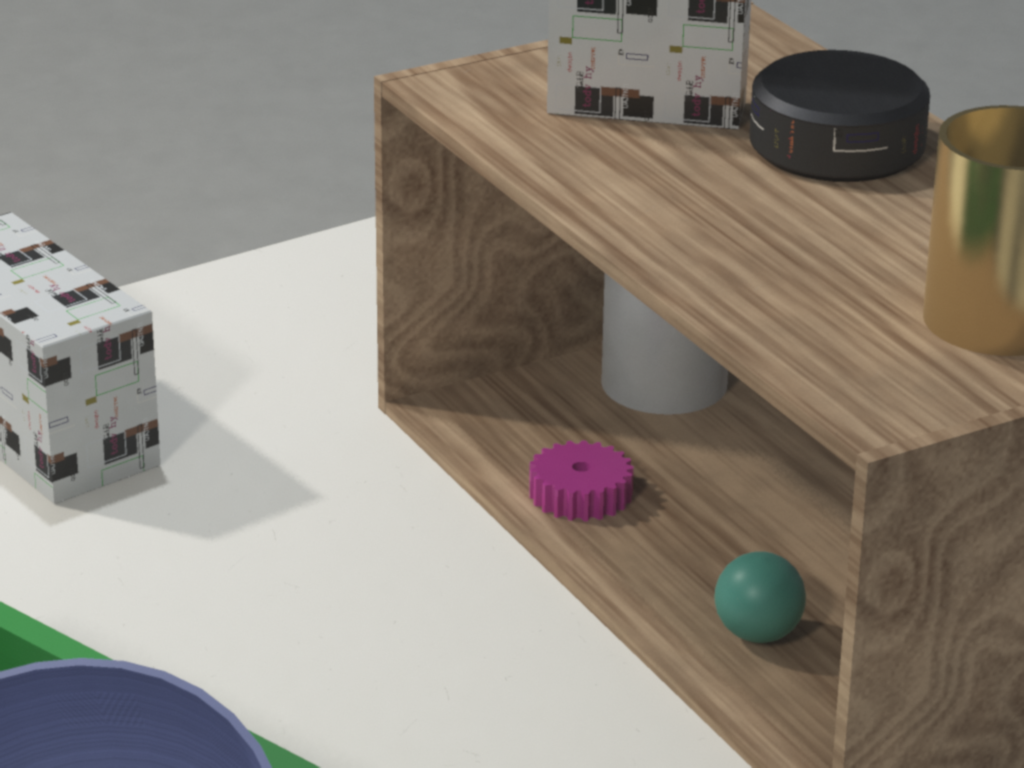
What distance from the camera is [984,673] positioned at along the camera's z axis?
4.200ft

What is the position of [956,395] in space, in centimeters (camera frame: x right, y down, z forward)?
(18.4, 0.5, 123.7)

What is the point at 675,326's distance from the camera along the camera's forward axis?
4.268 ft

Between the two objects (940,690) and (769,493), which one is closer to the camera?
(940,690)

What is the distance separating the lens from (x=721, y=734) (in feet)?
4.436

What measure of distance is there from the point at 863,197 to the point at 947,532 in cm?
22.7

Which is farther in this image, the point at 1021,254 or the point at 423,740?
the point at 423,740

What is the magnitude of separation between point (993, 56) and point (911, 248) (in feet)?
9.822

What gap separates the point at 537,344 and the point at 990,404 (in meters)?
0.446

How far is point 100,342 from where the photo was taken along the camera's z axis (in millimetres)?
1498

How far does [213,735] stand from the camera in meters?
1.041

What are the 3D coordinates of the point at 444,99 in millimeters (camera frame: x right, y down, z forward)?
(-34, -142, 1492)

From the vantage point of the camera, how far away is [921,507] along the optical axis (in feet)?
3.985

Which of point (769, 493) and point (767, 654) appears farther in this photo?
point (769, 493)

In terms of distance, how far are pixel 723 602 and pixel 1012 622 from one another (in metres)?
0.163

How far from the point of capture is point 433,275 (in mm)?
1580

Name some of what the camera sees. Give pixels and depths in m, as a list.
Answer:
- box (71,370): 1.493 m
- gear (581,480): 1.501 m

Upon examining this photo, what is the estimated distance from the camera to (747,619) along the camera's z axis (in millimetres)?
1384
